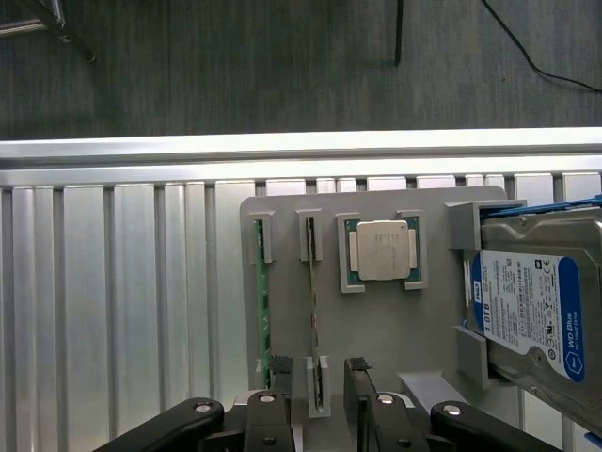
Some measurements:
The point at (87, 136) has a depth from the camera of 43.6 inches.
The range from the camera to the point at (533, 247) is 7.8 inches.
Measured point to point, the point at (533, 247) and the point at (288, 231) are 6.3 inches apart.
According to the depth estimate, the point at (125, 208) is 11.3 inches from the camera.
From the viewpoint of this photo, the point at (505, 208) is 9.8 inches away.
